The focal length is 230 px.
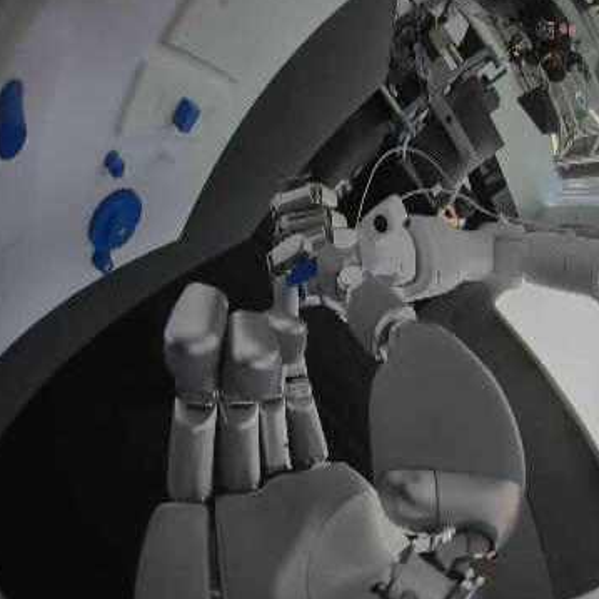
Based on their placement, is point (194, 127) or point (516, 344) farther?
point (516, 344)

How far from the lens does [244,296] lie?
1.212 meters

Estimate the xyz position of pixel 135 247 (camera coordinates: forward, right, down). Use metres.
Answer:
(0.267, -0.225, -0.062)

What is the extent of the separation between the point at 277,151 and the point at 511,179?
12.307ft

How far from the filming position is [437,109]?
87.4 cm

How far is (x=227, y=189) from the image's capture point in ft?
1.322

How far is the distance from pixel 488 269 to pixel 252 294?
1132mm

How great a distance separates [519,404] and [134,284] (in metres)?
2.253

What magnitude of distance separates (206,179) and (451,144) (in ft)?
3.950

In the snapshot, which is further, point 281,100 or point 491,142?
point 491,142

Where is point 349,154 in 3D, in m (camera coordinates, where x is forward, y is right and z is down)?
(1.285, 0.290, -0.732)

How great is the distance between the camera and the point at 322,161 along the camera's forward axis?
51.95 inches

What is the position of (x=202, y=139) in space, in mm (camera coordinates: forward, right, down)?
(238, -118, -155)

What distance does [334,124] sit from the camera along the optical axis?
550mm

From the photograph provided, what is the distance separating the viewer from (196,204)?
341mm

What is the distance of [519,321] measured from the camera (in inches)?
55.88

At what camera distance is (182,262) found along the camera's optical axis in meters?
0.468

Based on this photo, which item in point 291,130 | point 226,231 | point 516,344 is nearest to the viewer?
point 291,130

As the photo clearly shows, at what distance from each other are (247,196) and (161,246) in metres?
0.245

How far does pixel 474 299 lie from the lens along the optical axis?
6.891 ft

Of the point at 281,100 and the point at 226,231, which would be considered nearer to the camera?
the point at 281,100

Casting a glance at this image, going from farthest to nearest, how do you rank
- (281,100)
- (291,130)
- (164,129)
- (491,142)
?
(491,142)
(291,130)
(281,100)
(164,129)

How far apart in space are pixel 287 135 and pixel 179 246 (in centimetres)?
26.9
